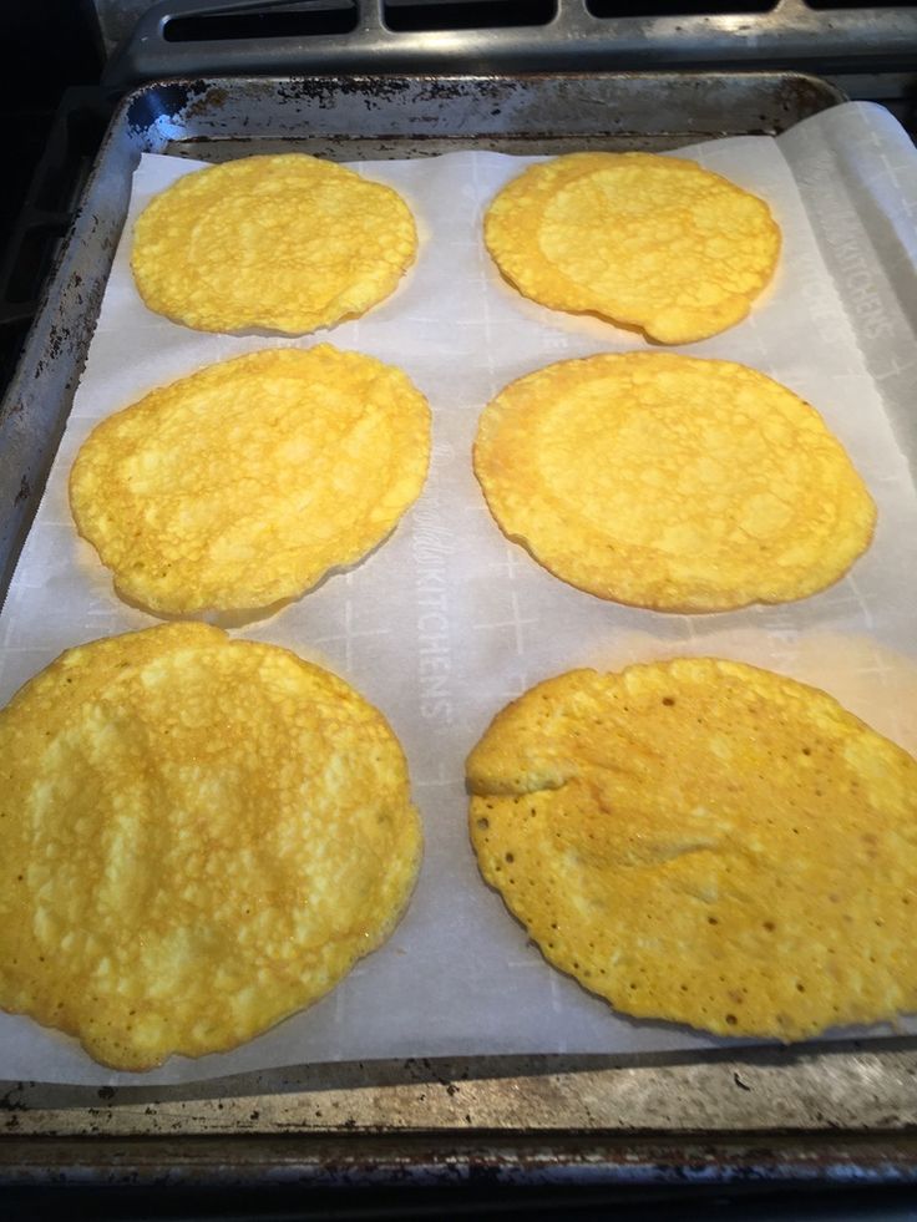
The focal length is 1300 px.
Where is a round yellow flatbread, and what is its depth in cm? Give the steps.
Position in the image: (673, 483)
Endpoints: (475, 442), (871, 525)
Span in the image = sqrt((871 - 475)^2 + (525 - 442)^2) = 405 px
Real span ≈ 15.0 cm
Depth = focal length * real span / span in the image = 1300 * 15.0 / 405 = 48.1 cm
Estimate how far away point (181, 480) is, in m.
0.485
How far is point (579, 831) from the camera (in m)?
0.409
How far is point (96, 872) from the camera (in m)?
0.403
